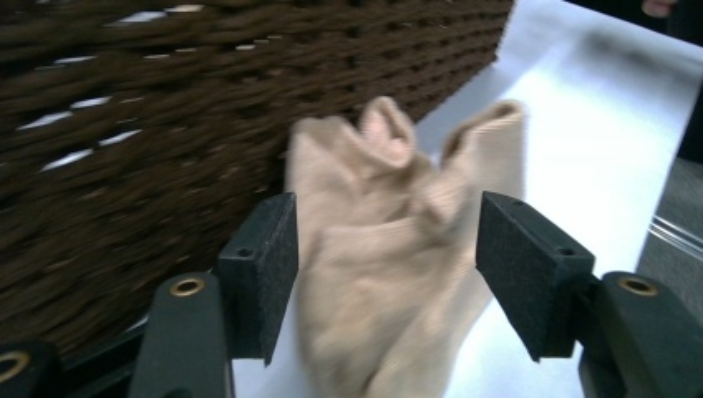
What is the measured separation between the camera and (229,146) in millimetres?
122

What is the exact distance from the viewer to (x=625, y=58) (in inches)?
12.84

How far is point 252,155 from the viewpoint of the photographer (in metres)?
0.133

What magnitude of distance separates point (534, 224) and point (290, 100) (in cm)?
9.2

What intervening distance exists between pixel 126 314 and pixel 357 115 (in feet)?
0.411

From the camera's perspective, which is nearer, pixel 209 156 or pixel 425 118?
pixel 209 156

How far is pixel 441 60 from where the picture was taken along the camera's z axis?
217mm

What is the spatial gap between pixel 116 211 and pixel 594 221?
0.726 ft

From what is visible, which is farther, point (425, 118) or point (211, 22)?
point (425, 118)

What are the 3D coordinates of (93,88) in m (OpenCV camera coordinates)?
(-0.059, -0.025, 0.081)

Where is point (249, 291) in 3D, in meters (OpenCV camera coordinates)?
(-0.020, 0.018, 0.070)

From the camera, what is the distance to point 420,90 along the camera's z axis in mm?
215

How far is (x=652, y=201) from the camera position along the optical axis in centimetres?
21.1

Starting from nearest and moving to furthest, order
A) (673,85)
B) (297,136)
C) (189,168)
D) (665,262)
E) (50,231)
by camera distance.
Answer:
(50,231), (189,168), (297,136), (673,85), (665,262)

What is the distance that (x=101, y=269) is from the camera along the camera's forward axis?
10.8 centimetres

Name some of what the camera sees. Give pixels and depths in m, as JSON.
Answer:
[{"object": "basket", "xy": [125, 125], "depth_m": 0.091}]

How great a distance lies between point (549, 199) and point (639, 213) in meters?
0.052

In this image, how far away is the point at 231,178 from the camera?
13.0 cm
